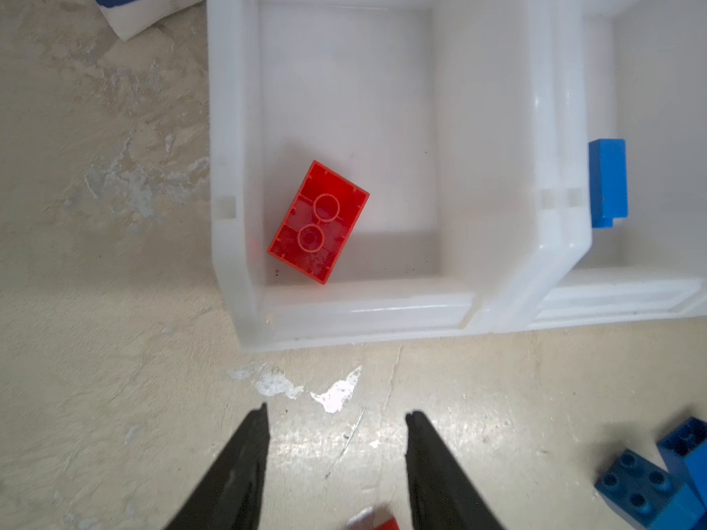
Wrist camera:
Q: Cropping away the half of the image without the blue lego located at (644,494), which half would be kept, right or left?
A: Right.
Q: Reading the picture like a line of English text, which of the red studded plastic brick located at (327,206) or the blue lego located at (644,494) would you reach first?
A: The red studded plastic brick.
